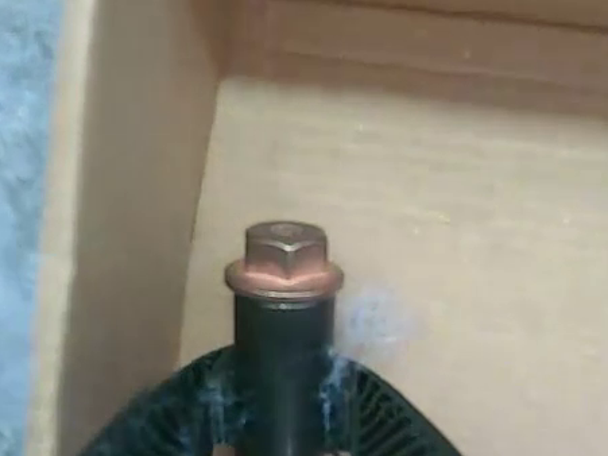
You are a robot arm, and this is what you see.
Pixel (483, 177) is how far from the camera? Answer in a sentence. Pixel (483, 177) is at a depth of 12.8 centimeters.
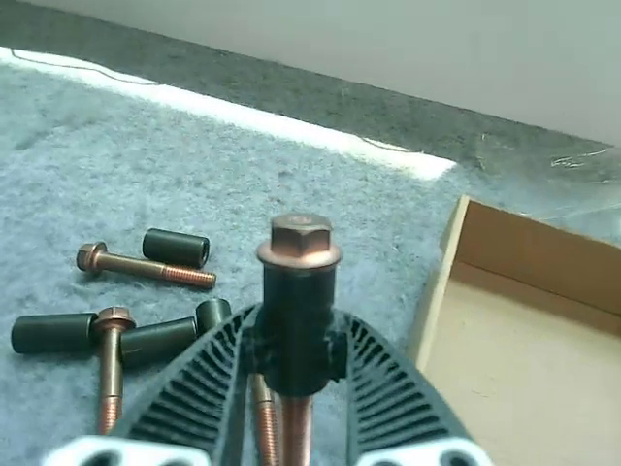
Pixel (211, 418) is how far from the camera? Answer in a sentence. Pixel (211, 418) is at a depth of 8.4 centimeters.
